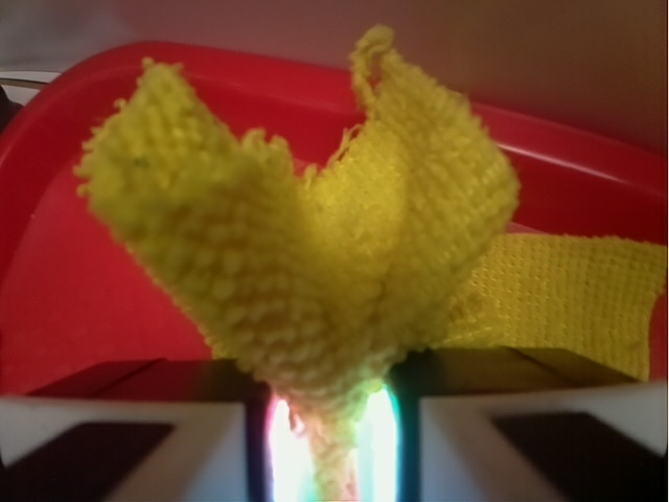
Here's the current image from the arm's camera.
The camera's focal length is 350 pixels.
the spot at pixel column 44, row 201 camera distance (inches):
4.5
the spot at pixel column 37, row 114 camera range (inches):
4.1
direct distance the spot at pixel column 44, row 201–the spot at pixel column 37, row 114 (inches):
1.2
